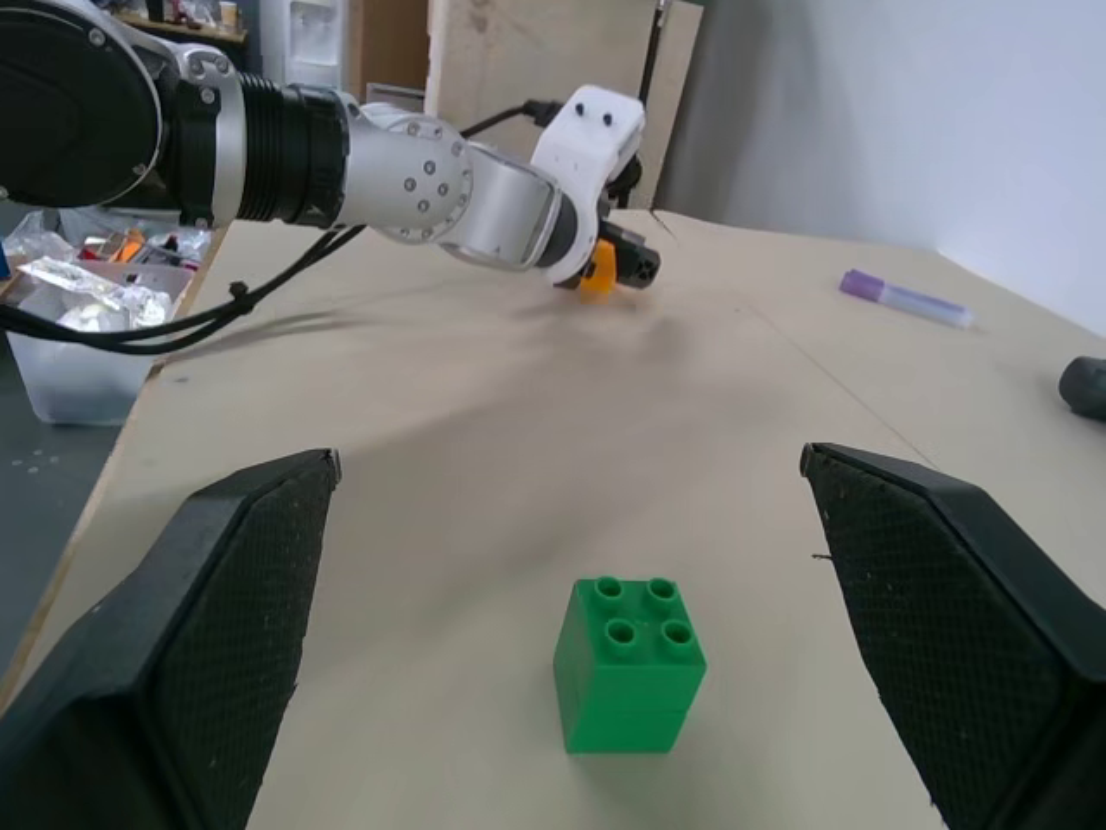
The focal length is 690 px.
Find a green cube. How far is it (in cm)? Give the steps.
Location: (631, 664)
Opposite edges: (629, 580), (629, 753)
Span in pixels = 753 − 580 = 173 px
Actual span ≈ 4.8 cm
Depth = focal length × actual span / span in pixels = 690 × 4.8 / 173 = 19.1 cm
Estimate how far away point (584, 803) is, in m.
0.179
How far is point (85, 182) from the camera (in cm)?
21.7
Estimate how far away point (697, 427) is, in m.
0.358
